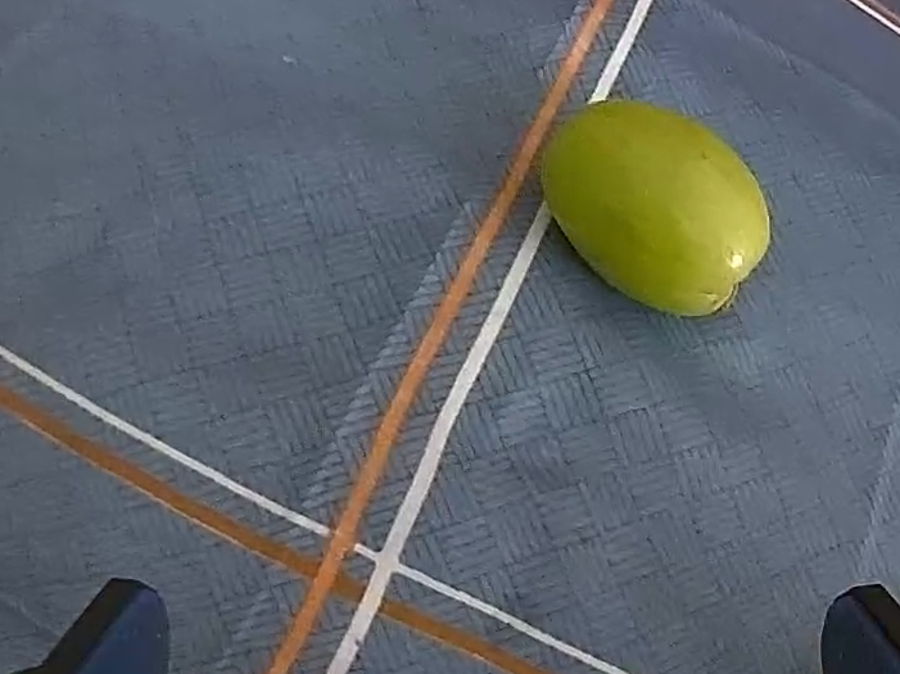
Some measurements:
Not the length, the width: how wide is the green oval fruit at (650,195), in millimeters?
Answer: roughly 48 mm
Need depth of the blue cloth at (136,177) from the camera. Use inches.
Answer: That's 6.0 in.
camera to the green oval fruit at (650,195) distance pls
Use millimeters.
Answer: 147 mm or so.
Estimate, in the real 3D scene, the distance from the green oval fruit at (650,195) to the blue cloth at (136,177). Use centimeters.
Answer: roughly 10.6 cm
